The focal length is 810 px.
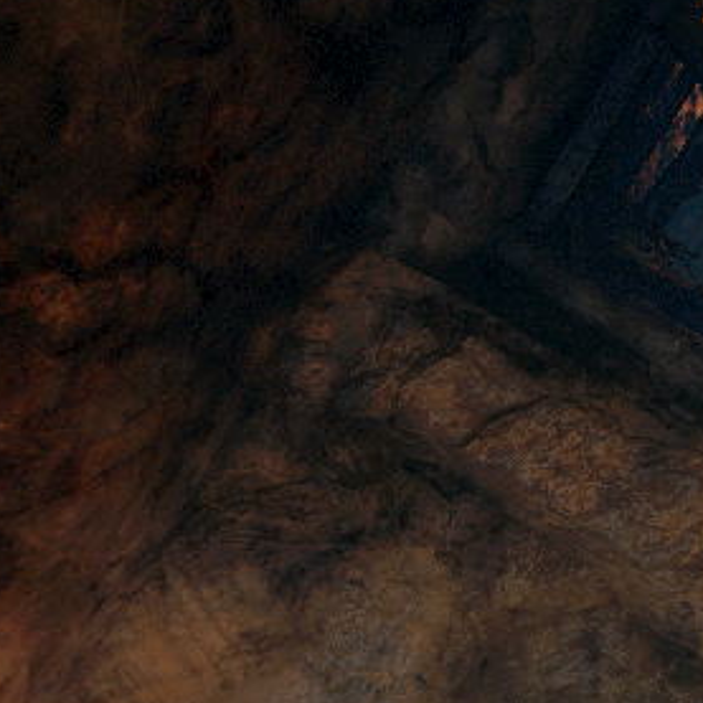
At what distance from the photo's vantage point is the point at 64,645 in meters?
6.73

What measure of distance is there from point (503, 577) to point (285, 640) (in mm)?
2301

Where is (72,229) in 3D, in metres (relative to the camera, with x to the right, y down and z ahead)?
(-1.32, -0.54, 4.00)

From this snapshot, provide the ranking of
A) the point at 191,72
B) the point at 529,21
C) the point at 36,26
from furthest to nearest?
the point at 529,21, the point at 191,72, the point at 36,26

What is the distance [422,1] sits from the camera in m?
5.49

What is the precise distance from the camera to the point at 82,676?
288 inches

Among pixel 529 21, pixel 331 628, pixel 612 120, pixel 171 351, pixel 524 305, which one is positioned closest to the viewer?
pixel 171 351

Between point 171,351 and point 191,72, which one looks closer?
point 191,72

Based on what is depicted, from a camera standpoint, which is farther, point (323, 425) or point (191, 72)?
point (323, 425)

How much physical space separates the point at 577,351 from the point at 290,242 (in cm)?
280

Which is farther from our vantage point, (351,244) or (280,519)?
(280,519)

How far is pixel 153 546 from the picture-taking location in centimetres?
703

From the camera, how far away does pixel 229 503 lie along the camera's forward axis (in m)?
7.33

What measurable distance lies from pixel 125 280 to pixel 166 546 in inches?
141

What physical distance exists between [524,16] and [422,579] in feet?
15.9

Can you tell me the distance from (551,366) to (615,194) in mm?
2856

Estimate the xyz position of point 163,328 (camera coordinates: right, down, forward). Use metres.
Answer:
(-1.13, -0.10, 4.99)

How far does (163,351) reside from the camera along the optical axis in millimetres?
5113

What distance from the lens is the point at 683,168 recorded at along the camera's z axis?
8994 millimetres

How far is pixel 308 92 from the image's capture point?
5008mm

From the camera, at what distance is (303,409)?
23.7 feet

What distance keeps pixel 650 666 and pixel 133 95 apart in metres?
6.37

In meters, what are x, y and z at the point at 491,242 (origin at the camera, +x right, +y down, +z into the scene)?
(1.22, -0.89, 7.23)
